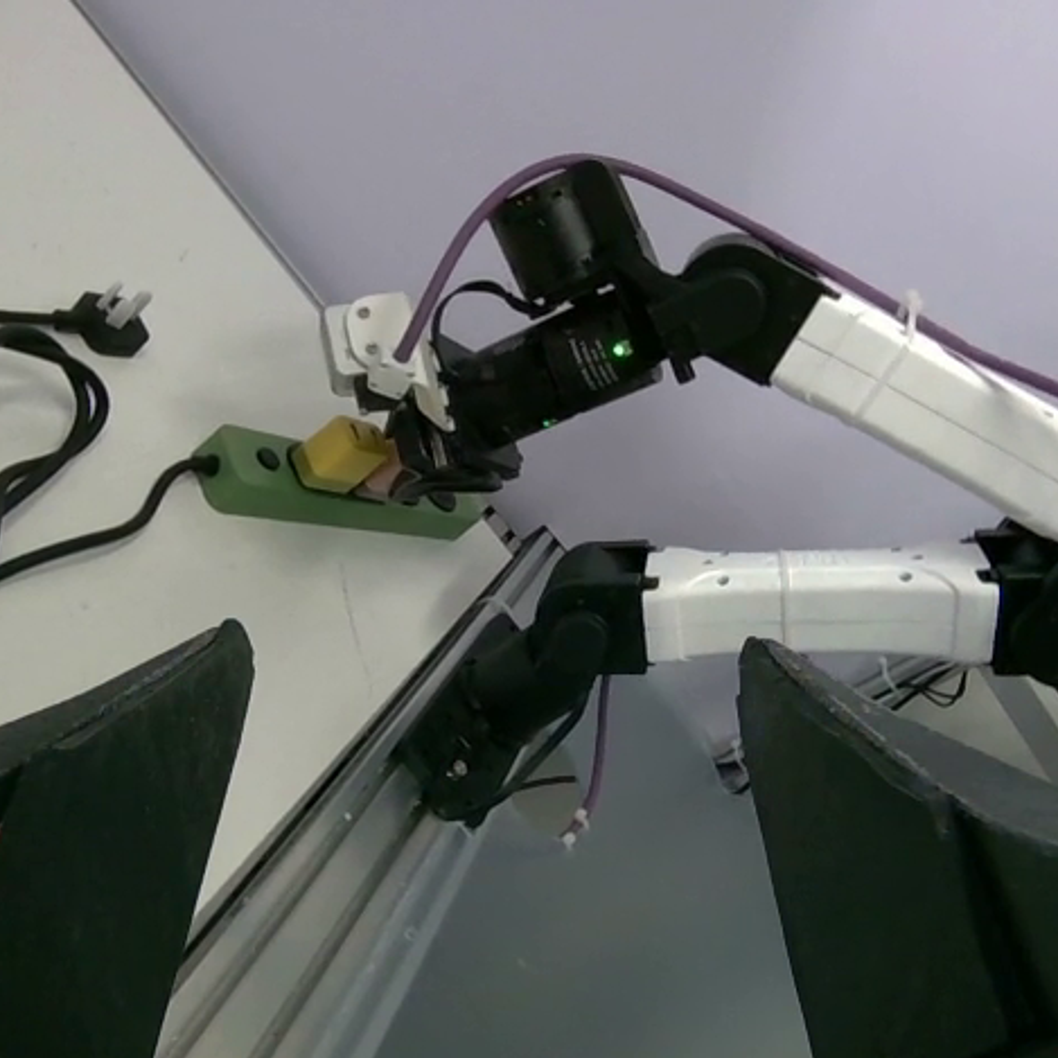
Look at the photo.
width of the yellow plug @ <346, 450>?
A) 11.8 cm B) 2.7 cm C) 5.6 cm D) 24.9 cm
C
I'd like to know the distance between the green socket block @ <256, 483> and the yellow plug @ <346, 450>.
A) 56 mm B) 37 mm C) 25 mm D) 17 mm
A
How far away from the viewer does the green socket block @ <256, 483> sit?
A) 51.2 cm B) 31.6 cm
A
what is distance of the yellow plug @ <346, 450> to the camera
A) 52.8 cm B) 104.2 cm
A
